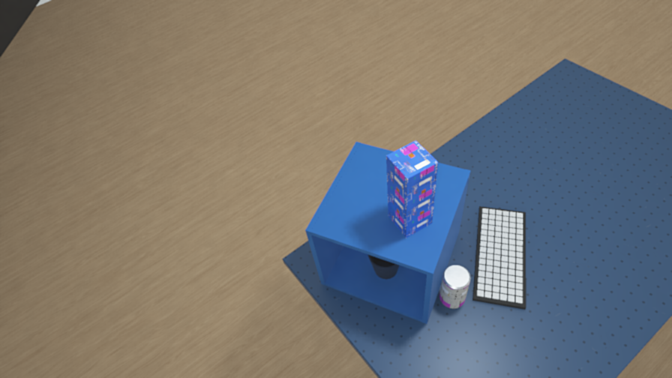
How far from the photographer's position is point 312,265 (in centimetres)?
131.0

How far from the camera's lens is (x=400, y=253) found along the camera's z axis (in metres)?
0.989

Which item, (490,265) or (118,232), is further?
(118,232)

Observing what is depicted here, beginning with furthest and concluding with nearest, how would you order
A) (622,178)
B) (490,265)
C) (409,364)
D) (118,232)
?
(118,232), (622,178), (490,265), (409,364)

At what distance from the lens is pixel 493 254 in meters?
1.251

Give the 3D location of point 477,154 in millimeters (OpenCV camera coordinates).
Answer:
(465, -112, 1496)

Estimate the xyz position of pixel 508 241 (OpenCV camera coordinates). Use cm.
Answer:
(48.1, 14.8, 127.1)

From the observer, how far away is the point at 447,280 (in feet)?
3.622

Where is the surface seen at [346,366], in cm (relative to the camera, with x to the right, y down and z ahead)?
(4.3, 75.4, 193.3)

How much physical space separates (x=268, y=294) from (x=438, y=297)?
45.69 inches

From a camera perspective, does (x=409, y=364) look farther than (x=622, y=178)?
No

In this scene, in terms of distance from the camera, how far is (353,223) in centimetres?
105.1

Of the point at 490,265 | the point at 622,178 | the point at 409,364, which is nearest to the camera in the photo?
the point at 409,364

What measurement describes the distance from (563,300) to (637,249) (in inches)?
10.59

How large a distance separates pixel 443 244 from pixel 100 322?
1891mm

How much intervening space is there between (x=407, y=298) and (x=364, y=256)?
0.562 ft

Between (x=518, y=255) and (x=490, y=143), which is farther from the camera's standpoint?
(x=490, y=143)

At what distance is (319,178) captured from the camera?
2.593 metres

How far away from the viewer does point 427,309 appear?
1098mm

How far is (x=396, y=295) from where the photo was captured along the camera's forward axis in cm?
120.9

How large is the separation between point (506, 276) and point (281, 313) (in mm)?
1200

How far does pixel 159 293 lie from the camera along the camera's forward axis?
2249 millimetres

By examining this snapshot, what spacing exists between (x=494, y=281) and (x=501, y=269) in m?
0.042
